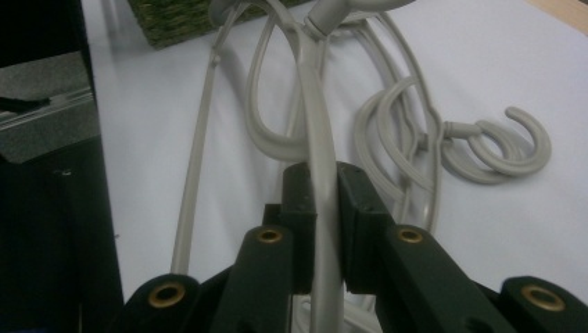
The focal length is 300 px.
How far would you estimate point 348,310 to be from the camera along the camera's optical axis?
0.187 meters

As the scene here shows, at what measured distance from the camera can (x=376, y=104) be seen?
0.277m

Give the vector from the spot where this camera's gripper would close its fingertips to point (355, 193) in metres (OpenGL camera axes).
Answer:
(0.008, -0.001, 0.030)

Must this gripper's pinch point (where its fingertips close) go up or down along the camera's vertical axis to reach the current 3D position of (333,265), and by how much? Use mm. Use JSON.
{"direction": "down", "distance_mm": 20}

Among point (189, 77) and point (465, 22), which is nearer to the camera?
point (189, 77)

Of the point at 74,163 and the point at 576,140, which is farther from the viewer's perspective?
the point at 74,163

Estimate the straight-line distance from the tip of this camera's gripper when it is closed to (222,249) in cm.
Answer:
13.1

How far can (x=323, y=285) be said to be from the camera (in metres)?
0.079

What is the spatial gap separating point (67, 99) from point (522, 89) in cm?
153.1

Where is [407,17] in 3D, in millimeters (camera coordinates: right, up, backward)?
(137, 179, -361)

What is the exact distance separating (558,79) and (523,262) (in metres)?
0.205

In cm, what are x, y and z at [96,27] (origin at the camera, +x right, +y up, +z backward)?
(-24.7, 17.5, -37.5)

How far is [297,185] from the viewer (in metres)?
0.089

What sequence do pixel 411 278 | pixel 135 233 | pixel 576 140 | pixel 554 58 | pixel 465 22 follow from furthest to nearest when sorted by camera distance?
pixel 465 22, pixel 554 58, pixel 576 140, pixel 135 233, pixel 411 278

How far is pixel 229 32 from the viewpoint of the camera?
35.6 cm

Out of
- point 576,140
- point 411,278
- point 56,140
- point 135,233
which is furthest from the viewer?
point 56,140

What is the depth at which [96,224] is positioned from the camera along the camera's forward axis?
11.52 inches

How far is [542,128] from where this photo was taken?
0.247 meters

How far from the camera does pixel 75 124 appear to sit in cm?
118.2

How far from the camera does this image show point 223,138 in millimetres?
272

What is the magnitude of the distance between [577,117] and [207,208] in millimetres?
331

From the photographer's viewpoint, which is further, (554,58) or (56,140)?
(56,140)

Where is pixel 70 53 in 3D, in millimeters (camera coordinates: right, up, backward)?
(-1050, 531, -1406)

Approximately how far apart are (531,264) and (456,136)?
4.09 inches

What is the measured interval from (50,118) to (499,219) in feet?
4.949

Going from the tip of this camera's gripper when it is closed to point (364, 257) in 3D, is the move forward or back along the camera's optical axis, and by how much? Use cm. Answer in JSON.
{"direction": "back", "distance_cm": 3.7}
